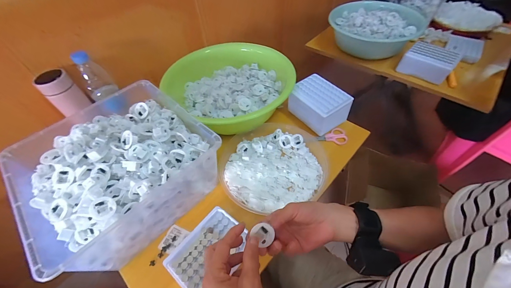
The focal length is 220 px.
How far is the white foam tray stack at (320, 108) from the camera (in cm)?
56.9
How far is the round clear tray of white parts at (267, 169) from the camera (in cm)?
49.7
